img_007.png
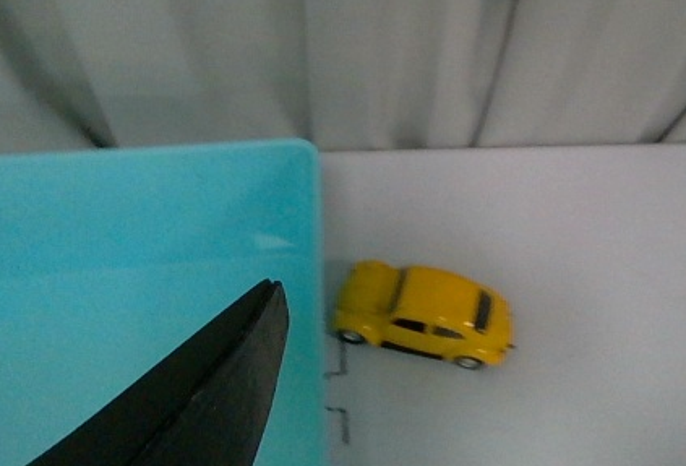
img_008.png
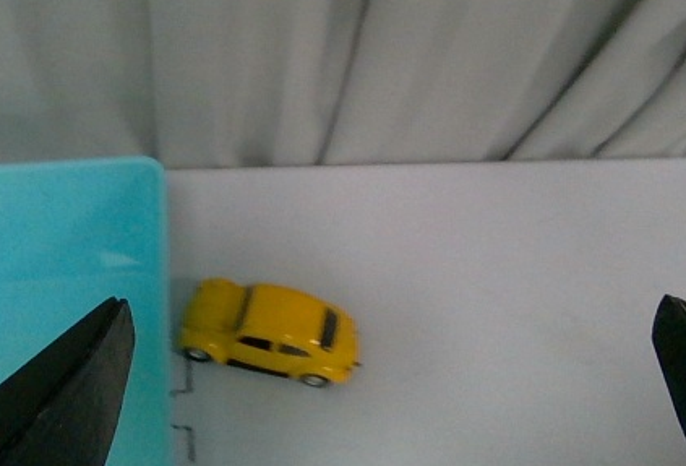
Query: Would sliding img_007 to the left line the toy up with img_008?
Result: yes
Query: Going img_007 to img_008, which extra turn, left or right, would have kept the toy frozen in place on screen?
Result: left
